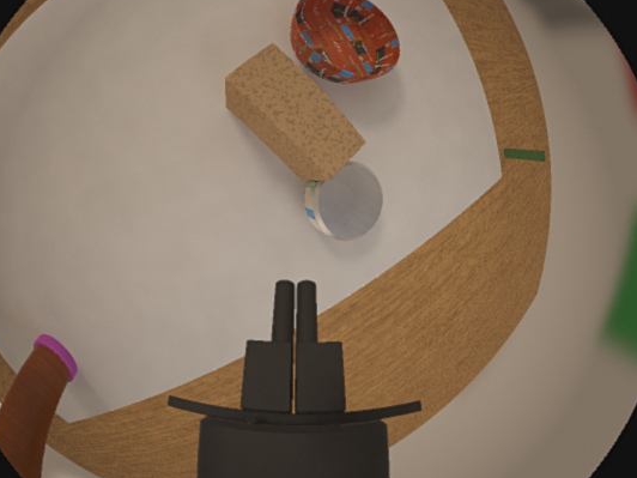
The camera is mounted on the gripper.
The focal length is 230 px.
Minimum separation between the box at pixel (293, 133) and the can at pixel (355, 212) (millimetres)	6 millimeters
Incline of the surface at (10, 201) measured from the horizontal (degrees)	0 degrees
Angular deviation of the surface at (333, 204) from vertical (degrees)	90 degrees
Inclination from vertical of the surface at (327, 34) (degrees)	90 degrees
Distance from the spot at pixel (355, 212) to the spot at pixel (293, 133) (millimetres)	112 millimeters
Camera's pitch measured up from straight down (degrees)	27 degrees
